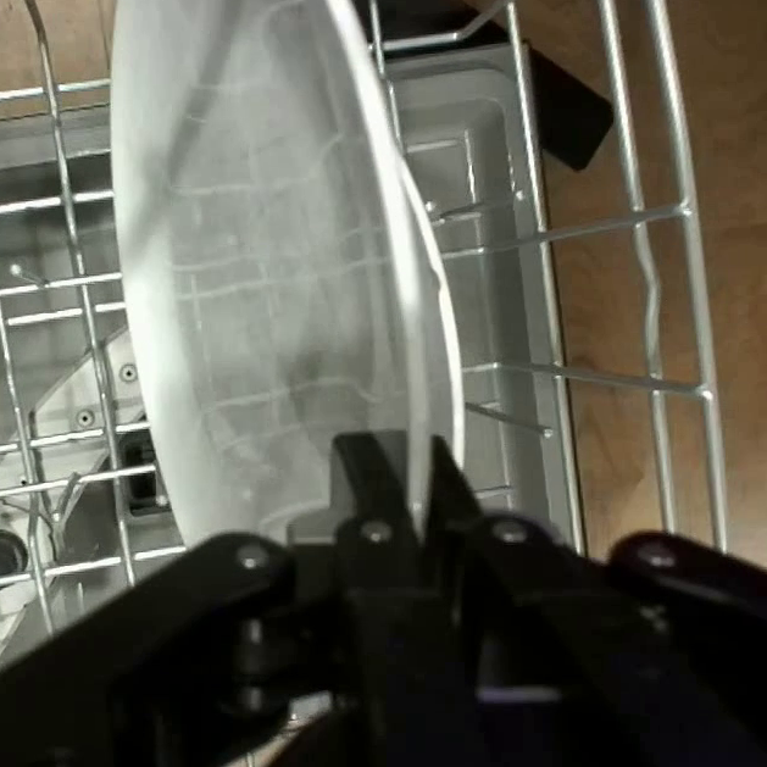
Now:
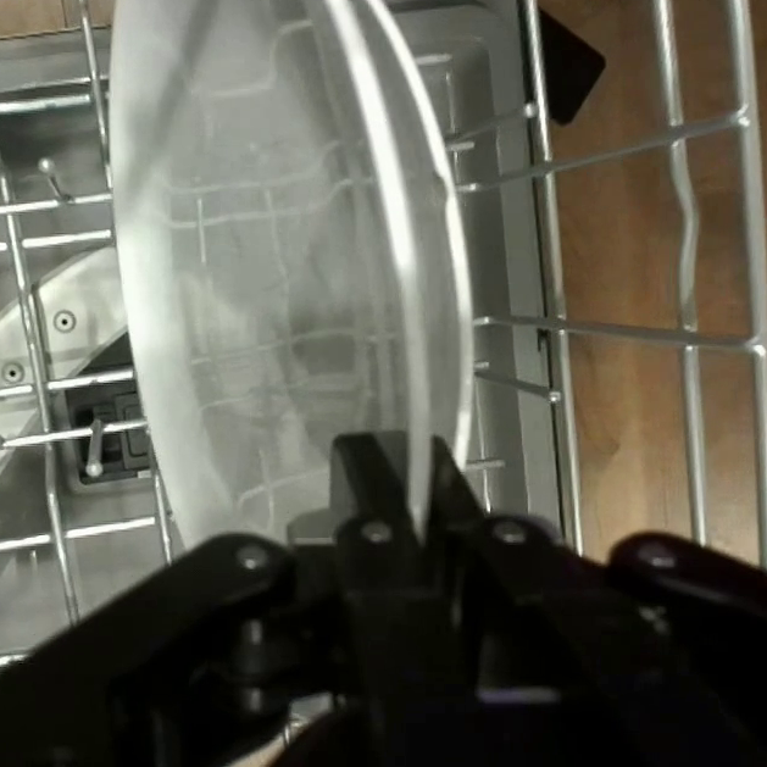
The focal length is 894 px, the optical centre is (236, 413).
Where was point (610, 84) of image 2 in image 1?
hidden
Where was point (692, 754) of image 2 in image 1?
on the gripper
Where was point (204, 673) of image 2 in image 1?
on the gripper
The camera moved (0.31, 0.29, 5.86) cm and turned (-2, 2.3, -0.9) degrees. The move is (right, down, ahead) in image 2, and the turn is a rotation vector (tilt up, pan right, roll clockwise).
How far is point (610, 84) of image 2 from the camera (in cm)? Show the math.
In image 1: hidden, so can't triangulate
Depth by eye ≈ 92.9 cm
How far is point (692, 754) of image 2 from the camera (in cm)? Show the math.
In image 1: it moves with the camera, so can't triangulate
Depth by eye ≈ 7.7 cm
